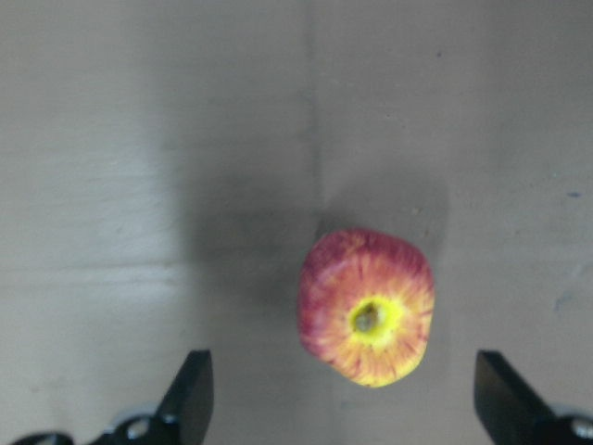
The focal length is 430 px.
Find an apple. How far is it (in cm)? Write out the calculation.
Location: (367, 285)
Edge pixels: (352, 380), (376, 231)
Size in the image = sqrt((376 - 352)^2 + (380 - 231)^2) = 151 px
True size ≈ 6.3 cm
Depth = focal length * true size / size in the image = 430 * 6.3 / 151 = 17.9 cm
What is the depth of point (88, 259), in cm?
23.5
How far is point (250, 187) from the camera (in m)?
0.23
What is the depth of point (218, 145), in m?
0.22
